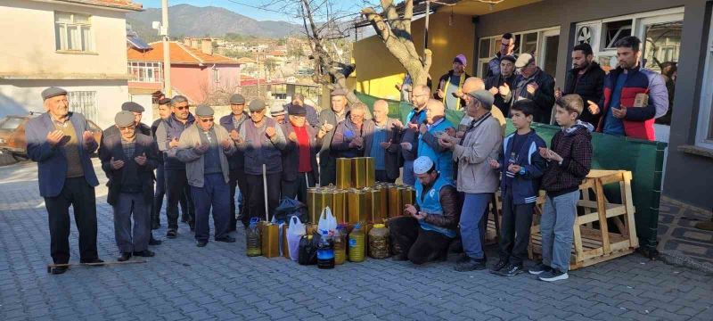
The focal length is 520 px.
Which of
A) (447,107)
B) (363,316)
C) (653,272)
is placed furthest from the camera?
(447,107)

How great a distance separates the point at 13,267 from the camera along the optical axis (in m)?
5.70

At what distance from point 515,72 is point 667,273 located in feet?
10.4

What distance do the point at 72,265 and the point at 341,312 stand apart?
10.5 ft

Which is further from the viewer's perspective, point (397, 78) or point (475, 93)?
point (397, 78)

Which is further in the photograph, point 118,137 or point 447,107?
point 447,107

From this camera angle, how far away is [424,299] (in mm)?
4574

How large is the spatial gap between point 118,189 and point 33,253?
1508mm

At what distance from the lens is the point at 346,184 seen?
243 inches

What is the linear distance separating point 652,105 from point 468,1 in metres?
7.27

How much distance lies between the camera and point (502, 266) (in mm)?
5188

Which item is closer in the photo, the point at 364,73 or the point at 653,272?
the point at 653,272

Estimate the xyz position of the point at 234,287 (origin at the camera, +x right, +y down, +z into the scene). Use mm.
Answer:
(-1172, 1223, 4965)

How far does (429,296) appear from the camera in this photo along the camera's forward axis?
4.63 m

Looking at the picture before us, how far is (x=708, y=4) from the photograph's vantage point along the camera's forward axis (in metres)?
6.86

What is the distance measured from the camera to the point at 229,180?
6.87m

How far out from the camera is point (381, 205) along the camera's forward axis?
6152 millimetres

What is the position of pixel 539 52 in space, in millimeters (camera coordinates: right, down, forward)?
(4156, -2457, 11695)

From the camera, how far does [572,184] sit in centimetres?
471

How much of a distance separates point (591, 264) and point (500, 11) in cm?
941

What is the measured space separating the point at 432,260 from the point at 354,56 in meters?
12.5

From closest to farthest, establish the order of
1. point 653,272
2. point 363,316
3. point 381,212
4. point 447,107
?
1. point 363,316
2. point 653,272
3. point 381,212
4. point 447,107

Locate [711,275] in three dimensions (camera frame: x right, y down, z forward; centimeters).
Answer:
(335, 109, 487)
